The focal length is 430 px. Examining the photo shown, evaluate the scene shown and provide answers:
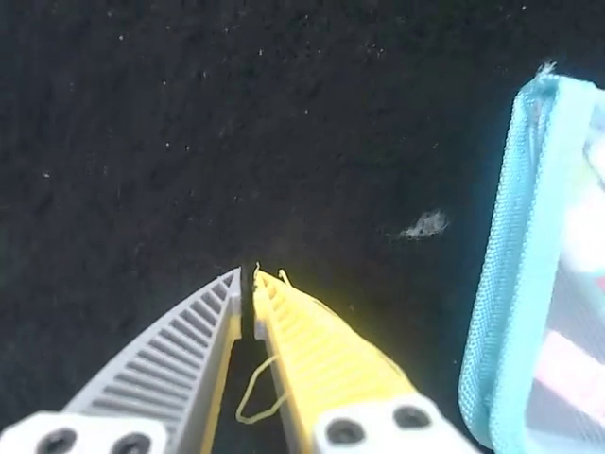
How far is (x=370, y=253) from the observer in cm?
14.0

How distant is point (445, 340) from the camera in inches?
5.61

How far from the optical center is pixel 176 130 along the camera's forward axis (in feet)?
0.431

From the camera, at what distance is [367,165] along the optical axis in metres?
0.140

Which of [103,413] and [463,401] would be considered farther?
[463,401]

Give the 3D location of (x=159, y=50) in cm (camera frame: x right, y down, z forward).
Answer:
(-4.1, -5.3, 13.3)

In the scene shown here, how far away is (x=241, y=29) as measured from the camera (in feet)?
0.446

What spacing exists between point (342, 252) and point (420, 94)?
5.9 cm

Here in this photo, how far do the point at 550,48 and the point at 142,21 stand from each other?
0.140 metres

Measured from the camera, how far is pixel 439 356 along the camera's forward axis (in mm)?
142

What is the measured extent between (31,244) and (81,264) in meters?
0.015

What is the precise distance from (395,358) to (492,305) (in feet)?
0.114

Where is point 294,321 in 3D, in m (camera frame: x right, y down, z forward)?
(0.001, 0.025, 0.108)

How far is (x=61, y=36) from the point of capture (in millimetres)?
132

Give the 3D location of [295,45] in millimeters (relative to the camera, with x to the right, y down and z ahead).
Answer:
(1, -56, 138)

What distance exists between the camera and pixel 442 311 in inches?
5.60

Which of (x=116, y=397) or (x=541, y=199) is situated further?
(x=541, y=199)

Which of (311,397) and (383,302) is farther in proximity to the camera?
(383,302)

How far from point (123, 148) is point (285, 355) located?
3.09 inches

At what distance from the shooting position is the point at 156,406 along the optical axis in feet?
0.263

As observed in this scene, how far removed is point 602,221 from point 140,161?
15.5 cm
